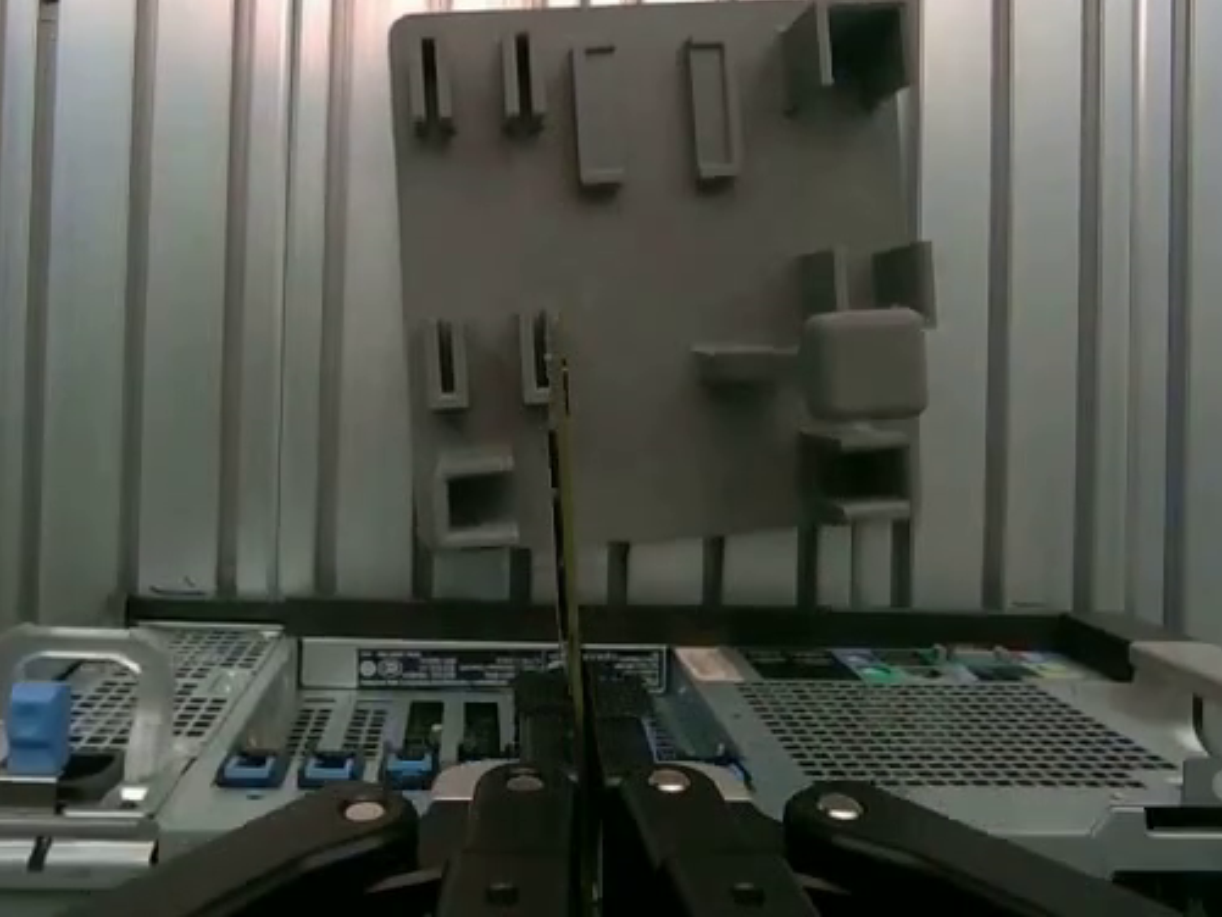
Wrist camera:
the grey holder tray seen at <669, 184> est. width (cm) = 20
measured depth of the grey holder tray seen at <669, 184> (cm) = 39
